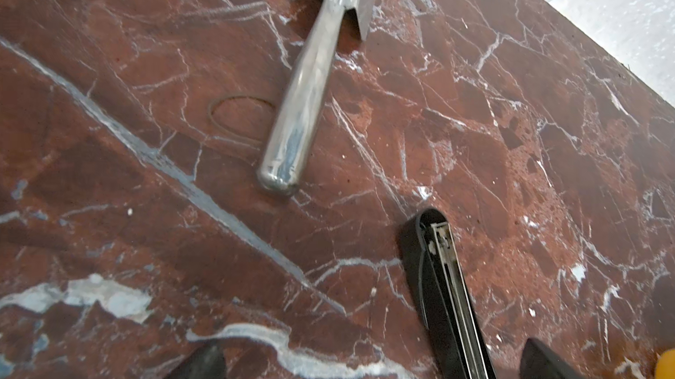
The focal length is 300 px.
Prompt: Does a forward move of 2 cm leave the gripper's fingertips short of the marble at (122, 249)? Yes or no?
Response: yes

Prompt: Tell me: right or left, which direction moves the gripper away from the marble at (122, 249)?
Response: right

